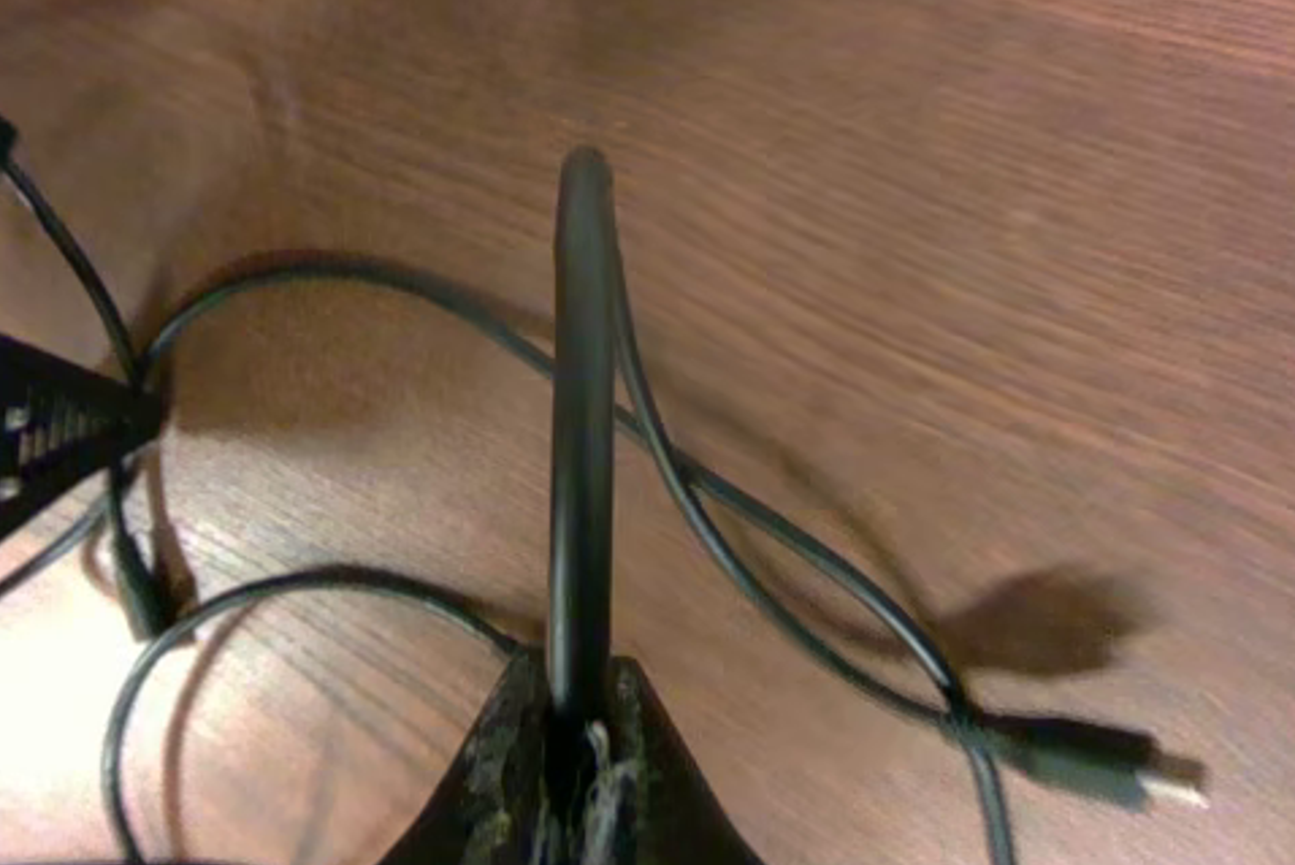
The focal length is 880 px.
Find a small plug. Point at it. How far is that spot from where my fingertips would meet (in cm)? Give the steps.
Where the fingertips would meet: pixel (583, 710), depth: about 9.5 cm
Small plug: pixel (1095, 760), depth: about 21.0 cm
Ahead = object depth - fingertip depth = 21.0 - 9.5 = 11.5 cm
Right of the fingertips: about 12.3 cm
Down from the fingertips: about 5.5 cm
Total distance = sqrt(ahead^2 + right^2 + down^2) = sqrt(11.5^2 + 12.3^2 + 5.5^2) = 17.7 cm
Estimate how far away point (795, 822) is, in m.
0.242
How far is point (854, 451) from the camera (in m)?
0.237
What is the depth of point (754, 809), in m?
0.246
